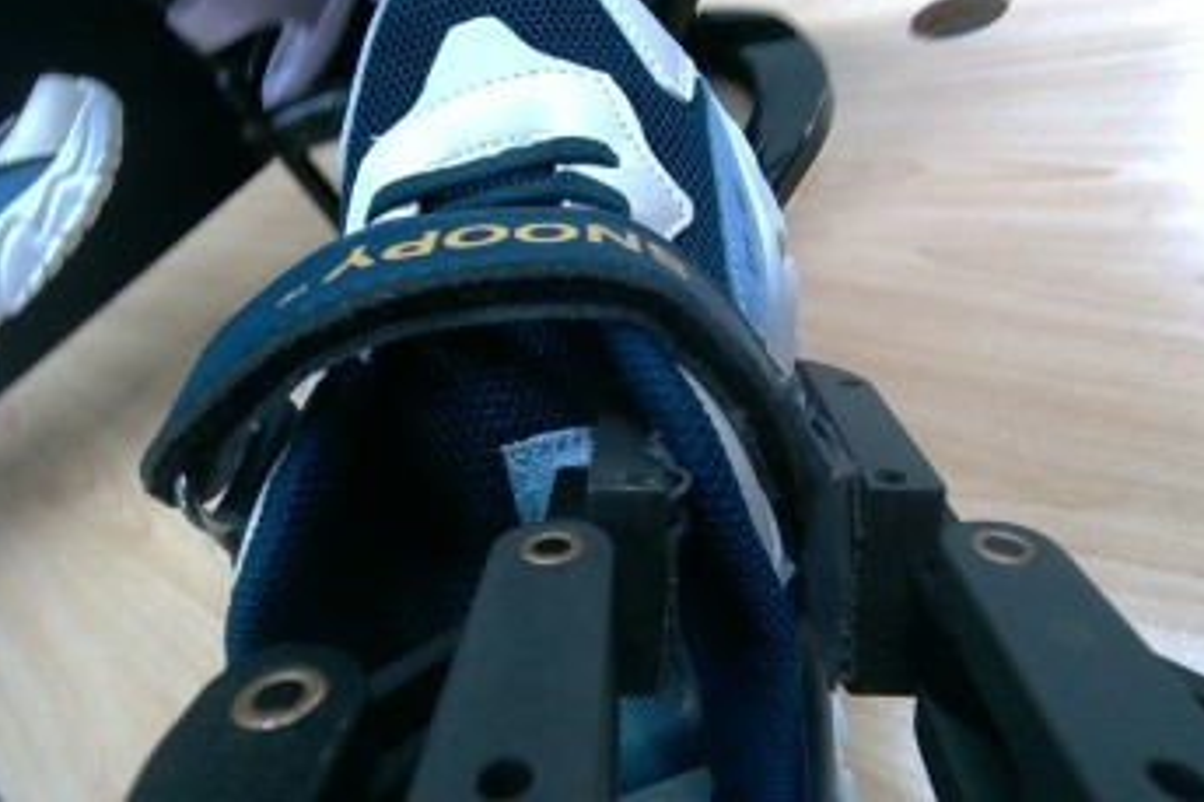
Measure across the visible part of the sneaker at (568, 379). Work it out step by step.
Physical span ≈ 6.9 cm
Endpoints: (190, 379), (789, 379)
Span in the image = 789 - 190 = 599 px
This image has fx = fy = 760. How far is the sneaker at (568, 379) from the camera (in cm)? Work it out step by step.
Depth = focal length × physical span / span in the image = 760 × 6.9 / 599 = 8.8 cm
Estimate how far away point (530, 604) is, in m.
0.06
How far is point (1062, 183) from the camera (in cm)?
28.9
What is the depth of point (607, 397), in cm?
9.6
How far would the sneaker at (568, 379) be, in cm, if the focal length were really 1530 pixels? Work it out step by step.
Depth = focal length × physical span / span in the image = 1530 × 6.9 / 599 = 17.6 cm
